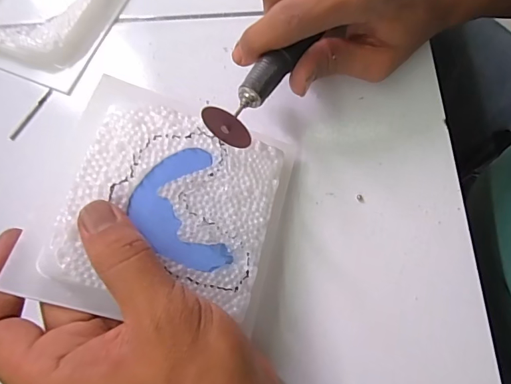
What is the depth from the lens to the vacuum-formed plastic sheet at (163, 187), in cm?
22.1
